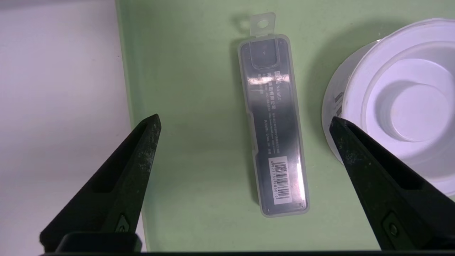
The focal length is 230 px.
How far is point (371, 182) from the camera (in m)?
0.09
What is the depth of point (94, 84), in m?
0.18
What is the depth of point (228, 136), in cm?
17.6
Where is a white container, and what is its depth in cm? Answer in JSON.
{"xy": [391, 91], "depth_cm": 14.7}
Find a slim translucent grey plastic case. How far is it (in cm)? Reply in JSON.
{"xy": [264, 51], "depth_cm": 15.4}
